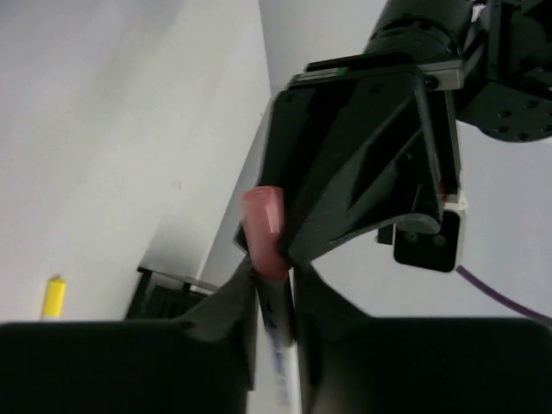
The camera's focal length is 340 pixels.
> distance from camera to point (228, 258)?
726 millimeters
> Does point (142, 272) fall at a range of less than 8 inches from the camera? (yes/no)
no
